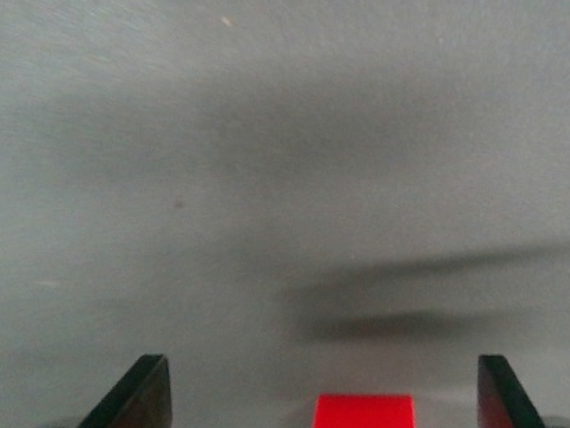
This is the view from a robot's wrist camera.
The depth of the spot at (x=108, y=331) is 20.1 centimetres.
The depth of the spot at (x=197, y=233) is 18.1 centimetres.
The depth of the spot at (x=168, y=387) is 15.9 centimetres.
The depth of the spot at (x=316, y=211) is 17.2 centimetres.
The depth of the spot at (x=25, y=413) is 22.2 centimetres.
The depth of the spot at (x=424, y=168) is 16.1 centimetres.
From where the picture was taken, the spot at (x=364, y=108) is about 15.7 centimetres away.
